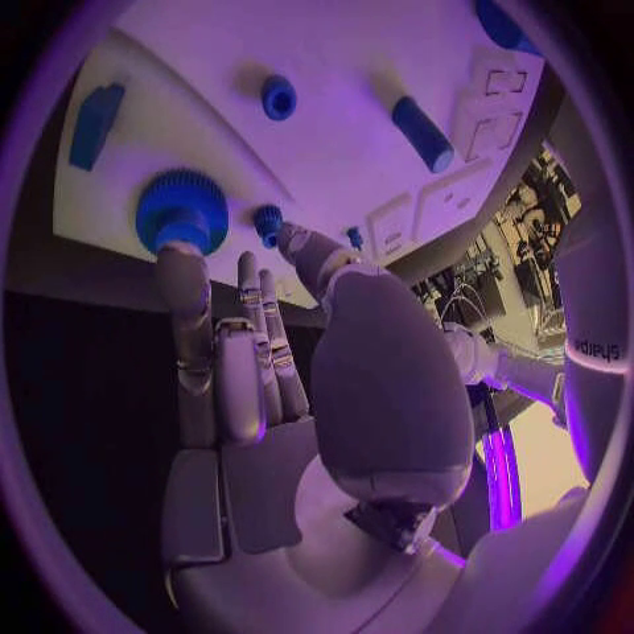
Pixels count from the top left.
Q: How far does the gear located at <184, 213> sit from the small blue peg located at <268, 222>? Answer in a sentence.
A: A string stretched from the small blue peg located at <268, 222> to the gear located at <184, 213> would measure 5.8 centimetres.
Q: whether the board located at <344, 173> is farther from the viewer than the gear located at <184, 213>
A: yes
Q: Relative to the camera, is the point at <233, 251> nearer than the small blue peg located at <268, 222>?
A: no
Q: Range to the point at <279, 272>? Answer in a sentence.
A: From the viewpoint of this photo, the point at <279, 272> is 20.7 centimetres away.
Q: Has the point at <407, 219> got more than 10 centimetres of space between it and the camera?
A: yes
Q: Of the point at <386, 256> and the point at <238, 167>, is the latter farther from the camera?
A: no
